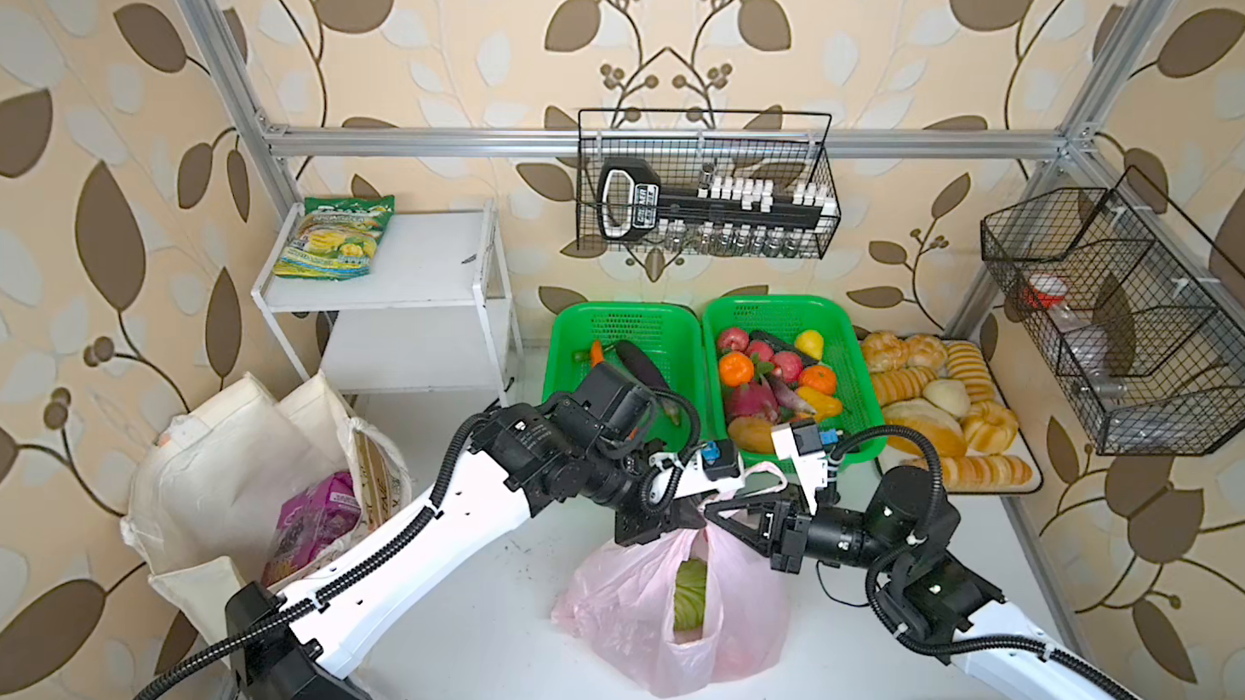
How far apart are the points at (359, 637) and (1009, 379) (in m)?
1.147
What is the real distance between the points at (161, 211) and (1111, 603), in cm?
135.5
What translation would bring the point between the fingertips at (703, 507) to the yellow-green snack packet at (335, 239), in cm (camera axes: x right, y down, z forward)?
-47.4, -33.5, 18.9
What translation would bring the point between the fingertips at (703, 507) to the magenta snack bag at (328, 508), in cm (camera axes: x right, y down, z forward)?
-47.6, 2.9, 17.3
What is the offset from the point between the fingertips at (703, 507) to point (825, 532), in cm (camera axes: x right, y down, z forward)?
11.4, 1.8, -4.7
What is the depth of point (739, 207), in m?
0.836
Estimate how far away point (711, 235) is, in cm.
88.3
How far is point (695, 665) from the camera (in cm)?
64.8
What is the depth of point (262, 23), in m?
0.832
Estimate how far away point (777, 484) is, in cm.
64.6
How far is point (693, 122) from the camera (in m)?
0.922
